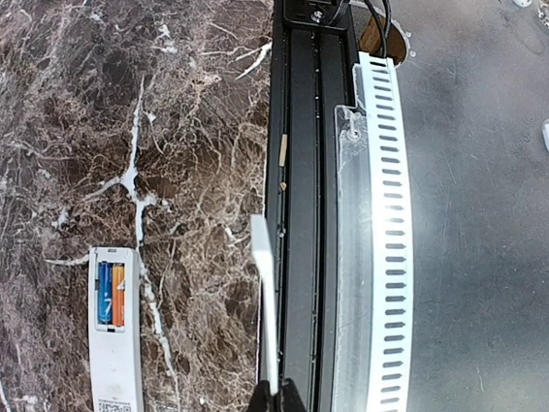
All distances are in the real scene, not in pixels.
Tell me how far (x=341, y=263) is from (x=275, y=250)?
5.2 centimetres

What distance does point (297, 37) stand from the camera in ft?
1.005

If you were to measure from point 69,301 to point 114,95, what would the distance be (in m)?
0.184

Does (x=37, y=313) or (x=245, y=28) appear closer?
(x=37, y=313)

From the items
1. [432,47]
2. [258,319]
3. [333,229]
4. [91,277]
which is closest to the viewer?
[91,277]

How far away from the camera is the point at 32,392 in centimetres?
19.6

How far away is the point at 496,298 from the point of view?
263mm

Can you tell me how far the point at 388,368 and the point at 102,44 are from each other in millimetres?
404

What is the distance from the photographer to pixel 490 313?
25.9 centimetres

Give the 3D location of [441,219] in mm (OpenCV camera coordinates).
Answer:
(151, 11, 275)

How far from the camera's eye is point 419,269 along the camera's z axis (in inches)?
10.27

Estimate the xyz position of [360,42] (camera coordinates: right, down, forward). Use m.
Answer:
(0.092, -0.175, 0.318)

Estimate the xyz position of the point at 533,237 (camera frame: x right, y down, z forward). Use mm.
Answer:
(283, 31, 286)

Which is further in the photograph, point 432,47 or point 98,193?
point 432,47

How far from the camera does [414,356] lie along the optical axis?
24.2cm

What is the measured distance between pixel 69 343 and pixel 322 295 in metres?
0.208

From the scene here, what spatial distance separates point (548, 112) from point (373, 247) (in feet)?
1.136

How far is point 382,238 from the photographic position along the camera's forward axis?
0.264 meters

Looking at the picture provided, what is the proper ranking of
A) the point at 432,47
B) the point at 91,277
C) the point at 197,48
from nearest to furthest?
the point at 91,277 < the point at 197,48 < the point at 432,47

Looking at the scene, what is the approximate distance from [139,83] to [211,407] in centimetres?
28.2

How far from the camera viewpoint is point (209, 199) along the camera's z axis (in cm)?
25.7

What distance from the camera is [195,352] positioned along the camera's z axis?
227 mm
